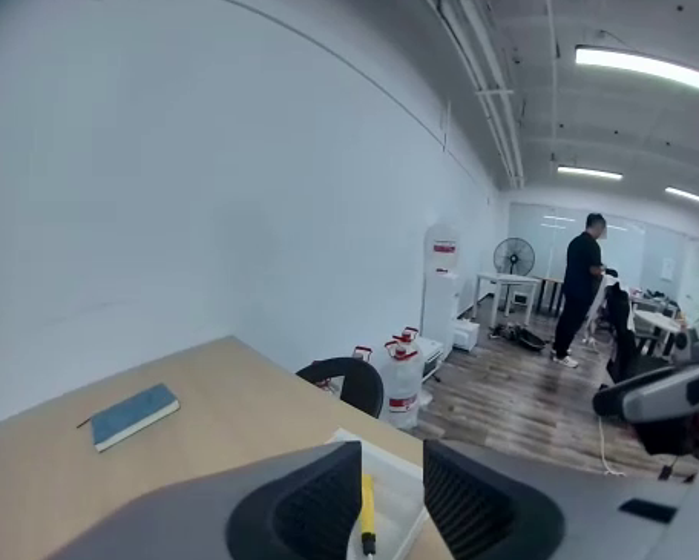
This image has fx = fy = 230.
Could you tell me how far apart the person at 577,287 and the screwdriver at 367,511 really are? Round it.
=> 2.7 m
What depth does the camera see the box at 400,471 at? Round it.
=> 0.2 m
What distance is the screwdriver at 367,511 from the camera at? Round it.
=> 0.2 m
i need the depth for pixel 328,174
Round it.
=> 1.2 m
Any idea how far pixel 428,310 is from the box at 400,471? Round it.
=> 2.0 m
